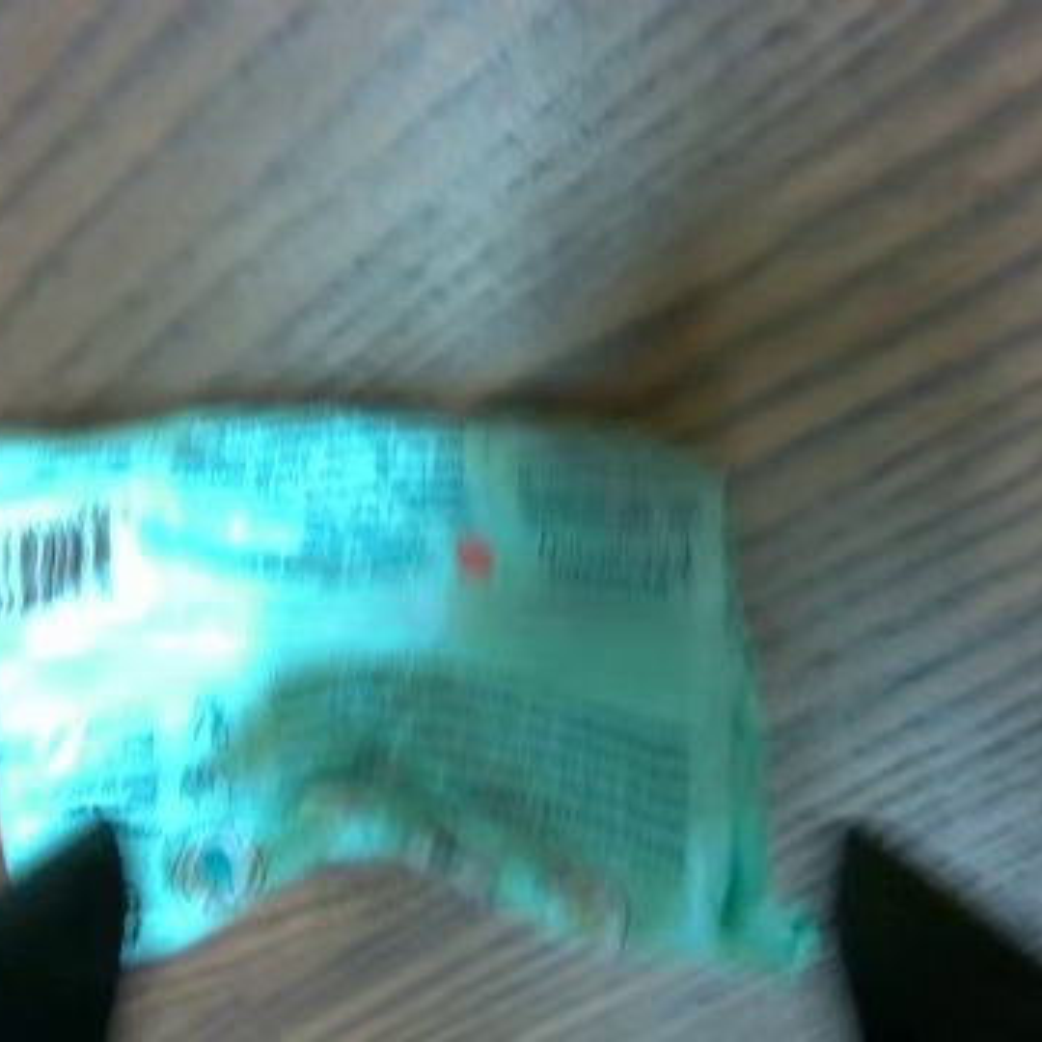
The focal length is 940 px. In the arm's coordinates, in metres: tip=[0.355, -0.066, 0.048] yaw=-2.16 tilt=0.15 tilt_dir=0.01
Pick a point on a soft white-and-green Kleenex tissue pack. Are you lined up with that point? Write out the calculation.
Soft white-and-green Kleenex tissue pack: pixel (360, 626)
Where the gripper would land: (528, 686)
Gap right in the picture: about -0.025 m
Gap up in the picture: about 0.005 m
Picture right, in the arm's axes = (cos(yaw), sin(yaw)) = (cos(-2.16), sin(-2.16)) = (-0.556, -0.831)
Picture up, in the arm's axes = (-sin(yaw), cos(yaw)) = (0.831, -0.556)
Move = gap right * picture right + gap up * picture up = -0.025 * (-0.556, -0.831) + 0.005 * (0.831, -0.556) = (0.018, 0.018) m
Goal = tip + move = (0.355, -0.066) + (0.018, 0.018) = (0.373, -0.048) m
Length of the move = sqrt(0.018^2 + 0.018^2) = 0.025 m
Lined up (within 0.02 m)? 0.025 >= 0.02, so no
